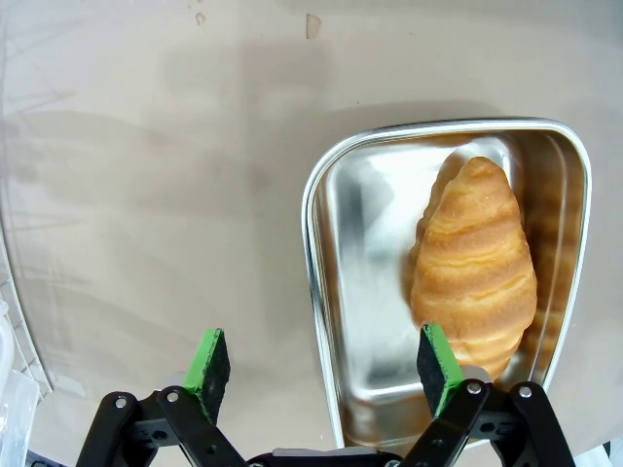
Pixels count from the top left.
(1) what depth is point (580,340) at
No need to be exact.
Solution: 214 mm
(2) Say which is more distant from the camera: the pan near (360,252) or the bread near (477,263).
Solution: The pan
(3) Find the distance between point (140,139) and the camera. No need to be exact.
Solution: 163 mm
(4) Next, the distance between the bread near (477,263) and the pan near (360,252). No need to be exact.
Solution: 62 mm
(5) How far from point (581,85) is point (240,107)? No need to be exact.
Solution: 197 mm
